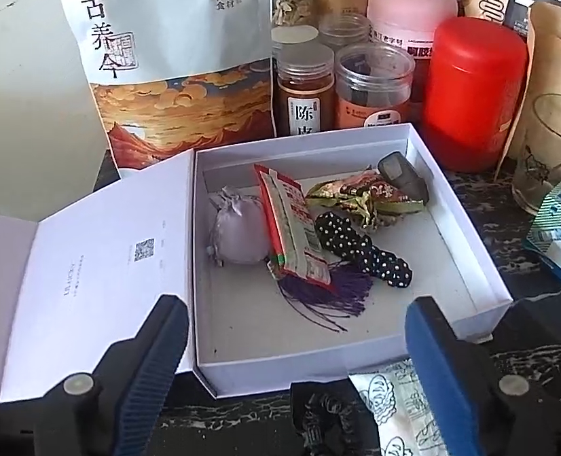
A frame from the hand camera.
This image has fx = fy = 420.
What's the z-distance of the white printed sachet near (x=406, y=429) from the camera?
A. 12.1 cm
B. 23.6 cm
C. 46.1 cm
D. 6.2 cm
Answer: B
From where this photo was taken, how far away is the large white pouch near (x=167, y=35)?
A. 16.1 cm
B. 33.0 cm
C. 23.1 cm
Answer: B
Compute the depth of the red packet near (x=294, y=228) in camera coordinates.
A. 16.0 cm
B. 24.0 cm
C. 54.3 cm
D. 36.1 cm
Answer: D
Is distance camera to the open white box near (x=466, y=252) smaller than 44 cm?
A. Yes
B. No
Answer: A
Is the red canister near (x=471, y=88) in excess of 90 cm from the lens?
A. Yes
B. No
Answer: B
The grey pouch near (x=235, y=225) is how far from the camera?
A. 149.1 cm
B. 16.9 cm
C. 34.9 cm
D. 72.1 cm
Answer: C
